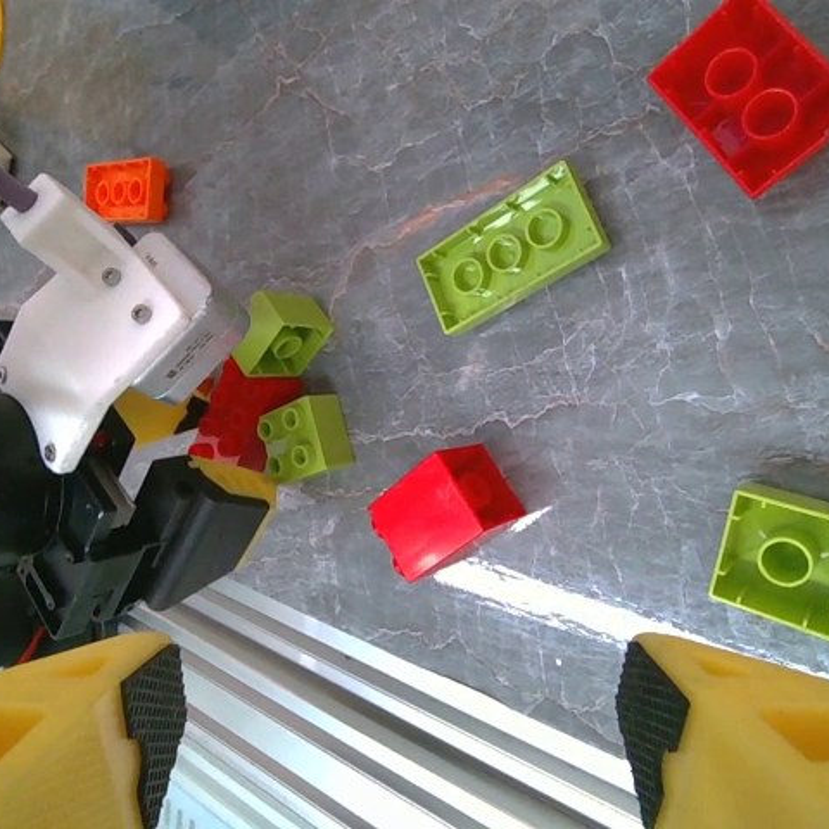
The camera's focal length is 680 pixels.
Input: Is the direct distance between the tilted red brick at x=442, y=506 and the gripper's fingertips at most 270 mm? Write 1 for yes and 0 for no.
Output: 1
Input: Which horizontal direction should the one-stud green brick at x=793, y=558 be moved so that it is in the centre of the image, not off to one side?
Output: Left.
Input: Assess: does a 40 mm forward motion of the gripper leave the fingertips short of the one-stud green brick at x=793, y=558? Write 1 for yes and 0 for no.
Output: 1
